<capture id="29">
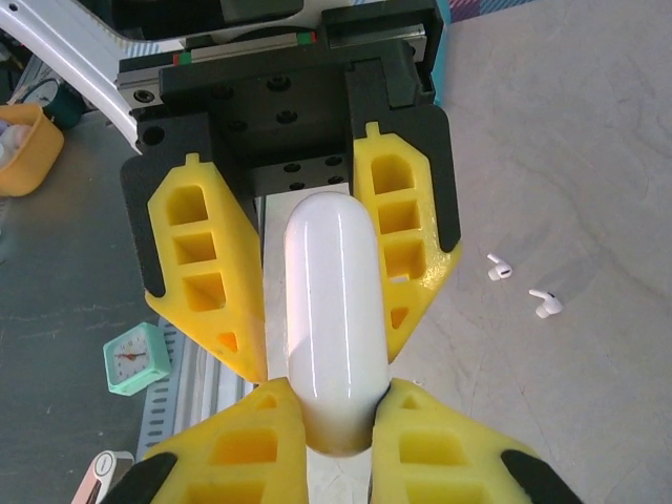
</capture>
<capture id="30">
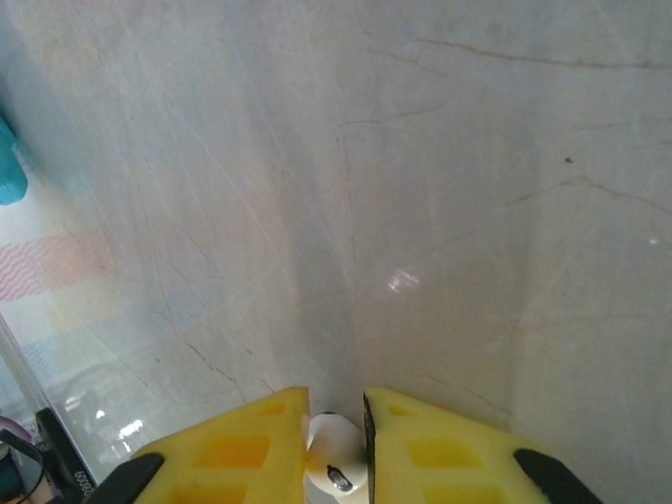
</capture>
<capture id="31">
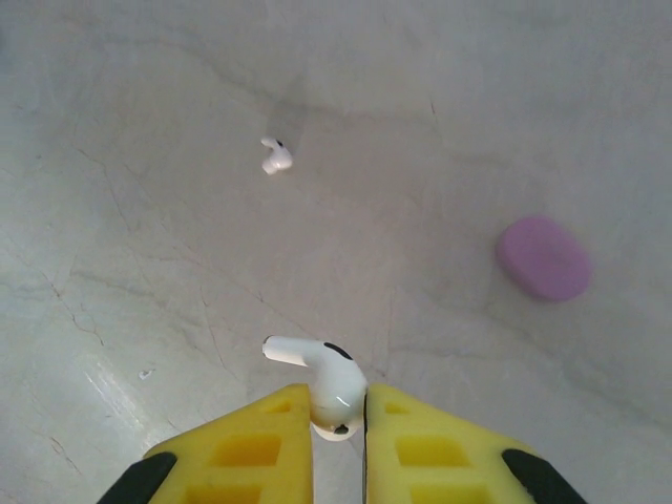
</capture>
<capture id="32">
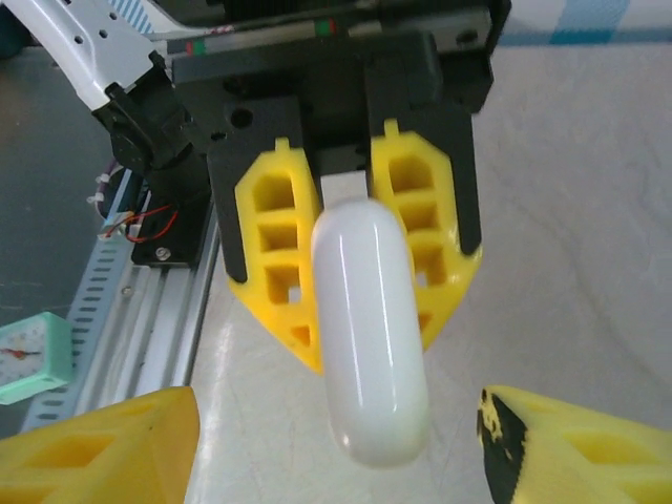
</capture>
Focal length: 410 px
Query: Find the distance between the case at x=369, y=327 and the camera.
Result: 3.4 inches
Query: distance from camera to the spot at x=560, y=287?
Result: 15.1 inches
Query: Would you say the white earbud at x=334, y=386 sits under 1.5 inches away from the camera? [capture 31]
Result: No
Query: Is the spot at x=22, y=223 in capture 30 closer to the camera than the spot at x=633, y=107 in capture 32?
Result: Yes
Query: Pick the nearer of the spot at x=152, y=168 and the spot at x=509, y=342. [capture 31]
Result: The spot at x=509, y=342
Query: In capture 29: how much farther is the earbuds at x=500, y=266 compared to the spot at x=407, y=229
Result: 11.8 inches
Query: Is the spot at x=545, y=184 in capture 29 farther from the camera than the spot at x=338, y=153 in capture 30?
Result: Yes
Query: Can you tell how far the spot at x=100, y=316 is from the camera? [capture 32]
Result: 15.4 inches
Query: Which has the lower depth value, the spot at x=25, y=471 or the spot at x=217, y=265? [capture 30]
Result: The spot at x=217, y=265
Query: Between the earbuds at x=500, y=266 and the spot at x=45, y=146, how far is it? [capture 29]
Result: 29.3 inches
